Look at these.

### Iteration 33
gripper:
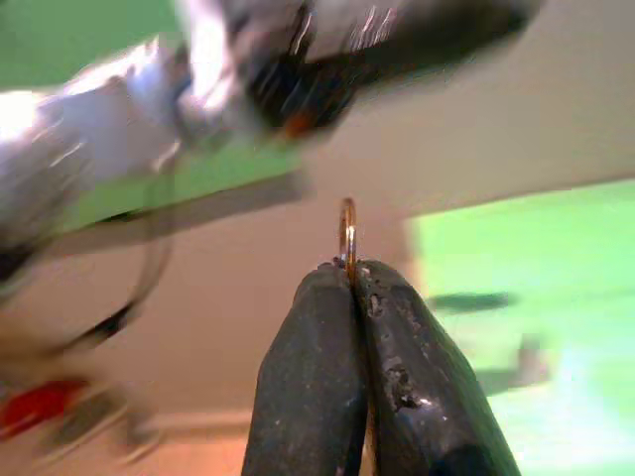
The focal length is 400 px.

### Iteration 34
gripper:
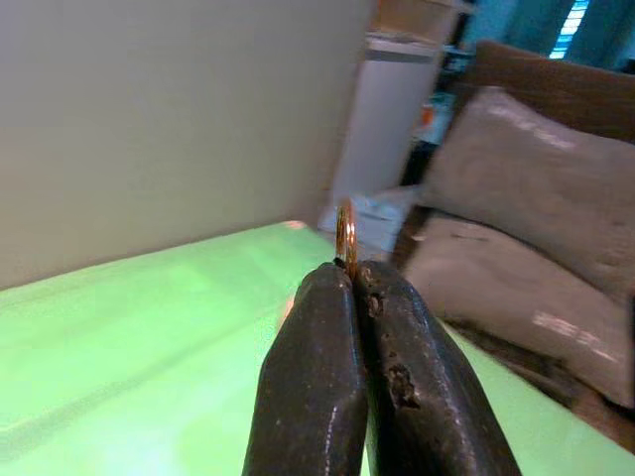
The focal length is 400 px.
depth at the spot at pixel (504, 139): 77.8cm
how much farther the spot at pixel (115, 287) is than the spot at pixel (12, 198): 7.8cm
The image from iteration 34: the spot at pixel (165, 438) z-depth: 30.0cm
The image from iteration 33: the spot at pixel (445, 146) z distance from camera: 45.3cm
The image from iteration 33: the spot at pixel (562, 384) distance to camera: 31.7cm
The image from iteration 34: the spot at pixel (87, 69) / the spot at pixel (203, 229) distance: 23.4cm
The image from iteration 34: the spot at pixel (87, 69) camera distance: 34.6cm
